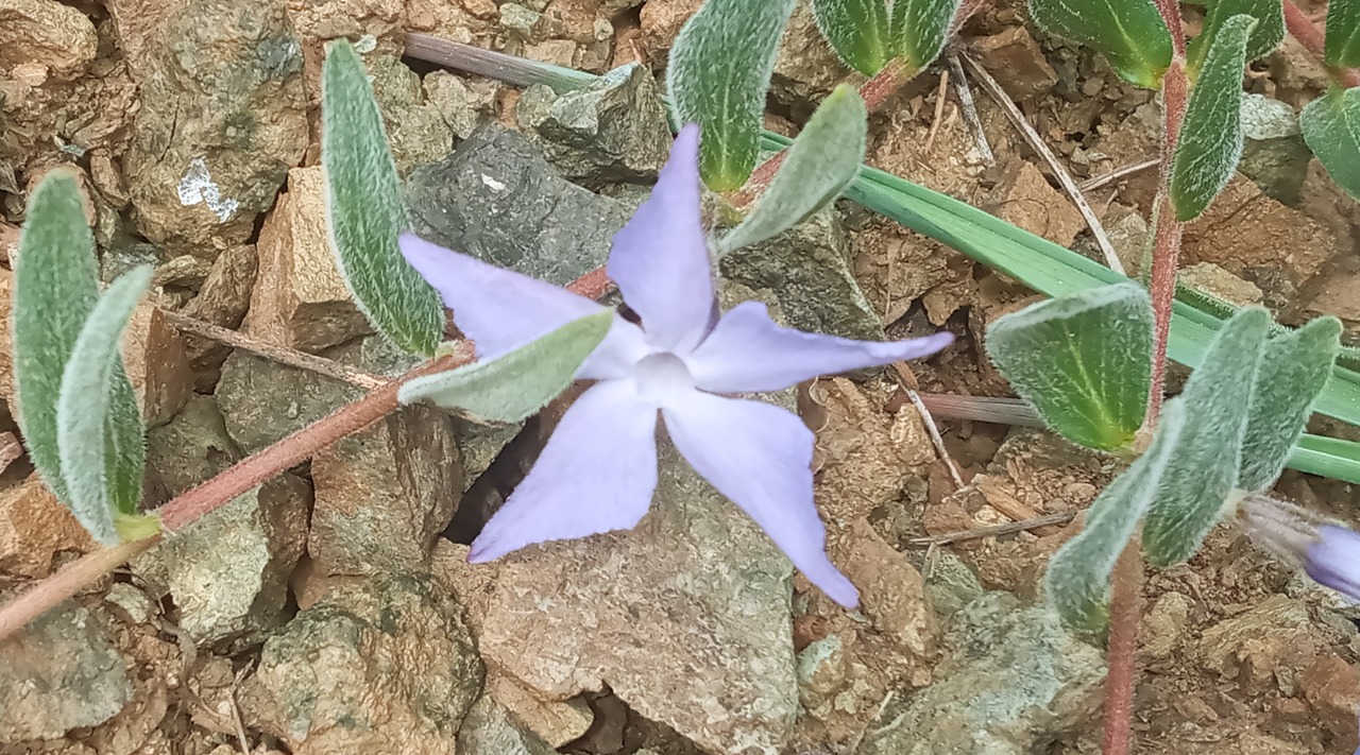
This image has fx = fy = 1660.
Q: Give me the range from the camera to the reddish-brown stem at pixel (1166, 234).
A: 5.8 inches
Q: Width across the lavender flower at pixel (663, 382), please.
A: 1.6 inches
Q: Please give distance of the reddish-brown stem at pixel (1166, 234) from the gray rock at pixel (511, 208).
A: 2.4 inches
Q: I need the length of the thin brown stick at pixel (277, 352).
A: 0.8 inches
Q: I'm curious how long the tan rock at pixel (301, 275) is.
A: 0.7 inches
